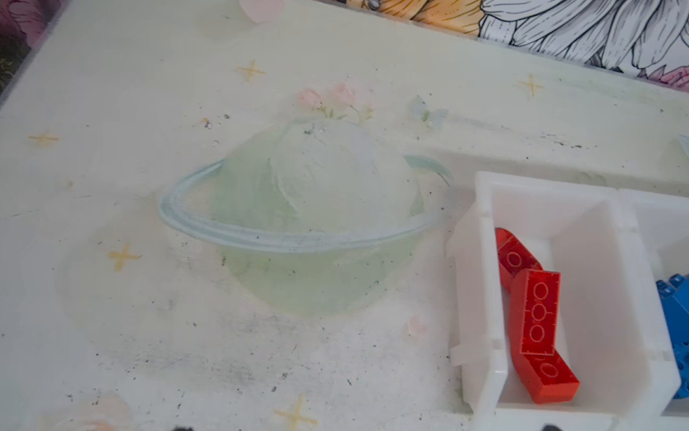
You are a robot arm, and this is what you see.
- How do pixel x=253, y=413 and pixel x=322, y=50 compare, which is closer to the camera? Reply in plain English.
- Comparing how far pixel x=253, y=413 and pixel x=322, y=50 are from the camera, the nearer is pixel x=253, y=413.
- How do pixel x=143, y=41 and pixel x=110, y=418 compare, which is closer to the camera? Reply in plain English.
- Comparing how far pixel x=143, y=41 and pixel x=110, y=418 are from the camera, the nearer is pixel x=110, y=418.
- What distance is the red bricks seen at x=540, y=325 from the camera at? Reply in plain English.
- The camera is separated from the red bricks seen at x=540, y=325 by 27.9 centimeters.
- How far into the scene is pixel x=266, y=328, counting from the camera? Reply in plain English.
- Pixel x=266, y=328 sits 28.8 centimeters from the camera.
